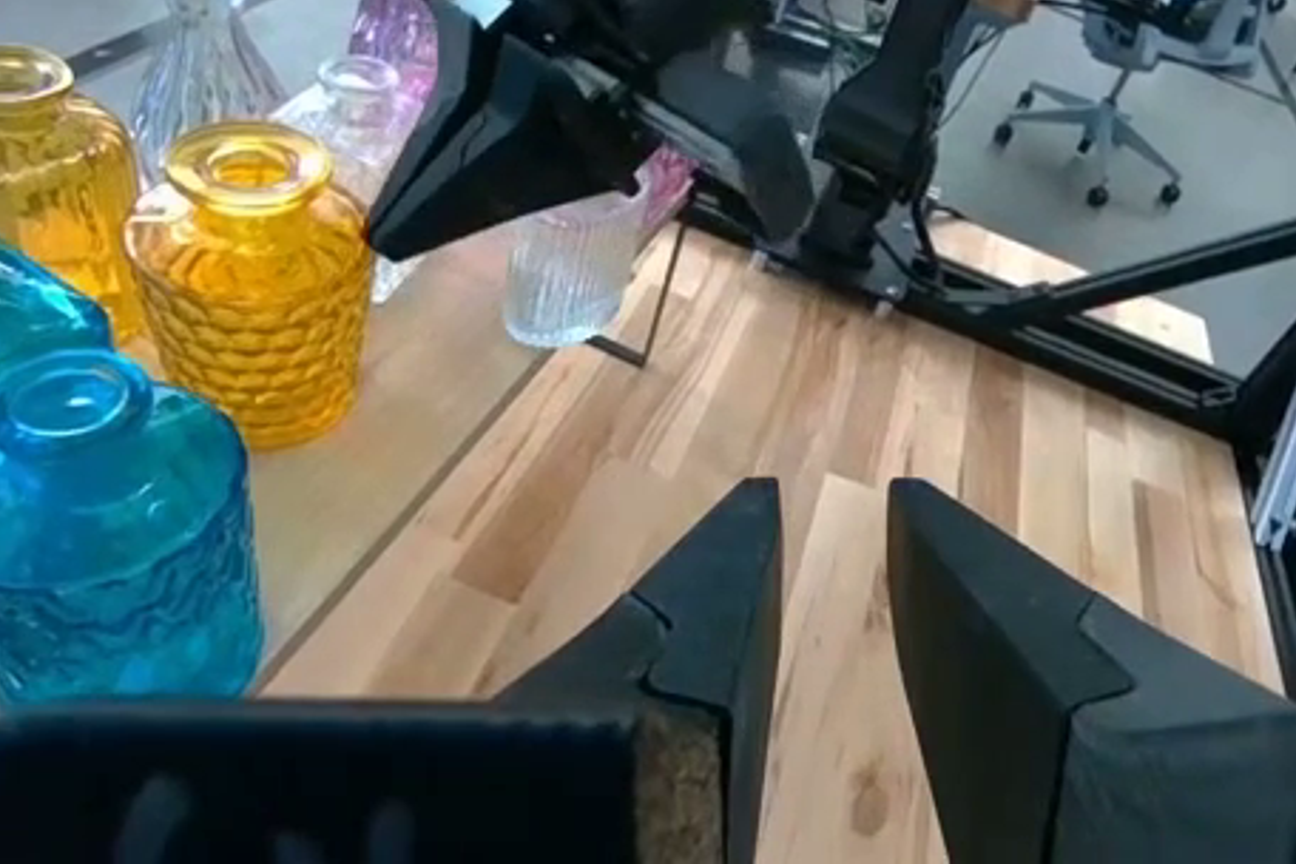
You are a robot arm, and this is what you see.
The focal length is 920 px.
[request] To get to the yellow vase at (248, 228), which way along the depth axis does the ribbed pink vase at (393, 27) move, closer to the camera or farther from it?
a. farther
b. closer
[reply] b
[request] The ribbed pink vase at (393, 27) remains still. In the picture, must the yellow vase at (248, 228) travel down or up to get to it?
a. down
b. up
[reply] b
